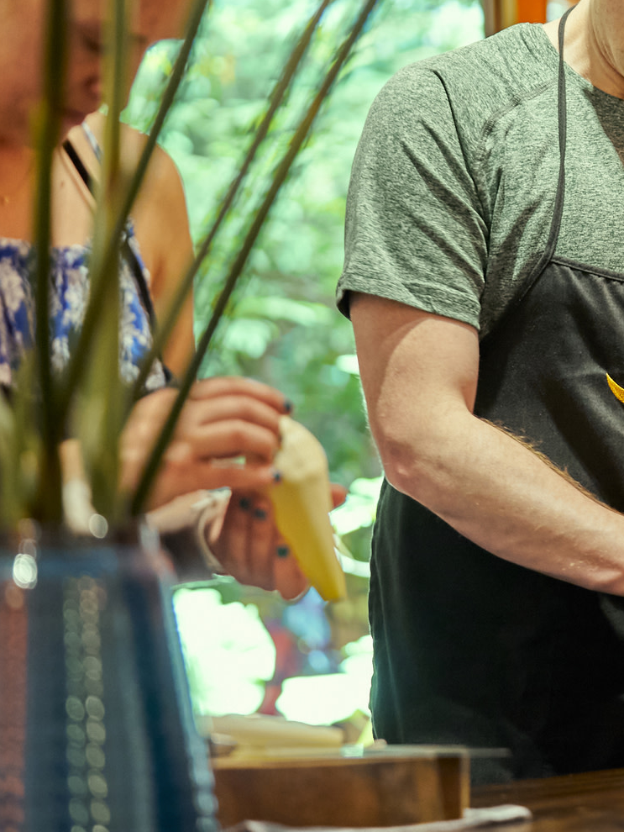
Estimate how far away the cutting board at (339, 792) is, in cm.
212.8
